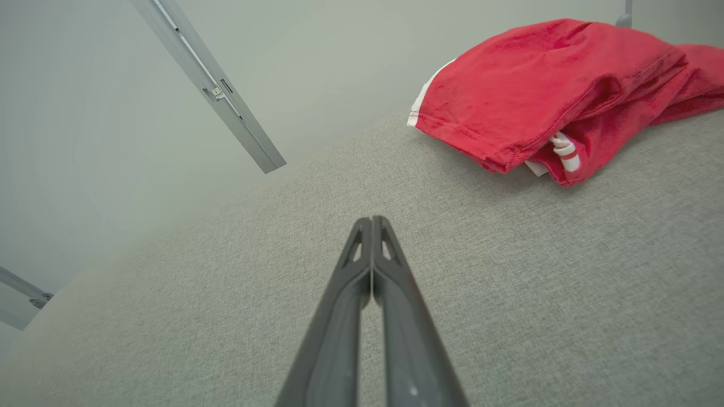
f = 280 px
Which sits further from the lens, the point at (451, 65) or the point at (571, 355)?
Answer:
The point at (451, 65).
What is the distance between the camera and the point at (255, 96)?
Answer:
68.1 centimetres.
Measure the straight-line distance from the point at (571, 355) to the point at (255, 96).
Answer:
73.8 centimetres.
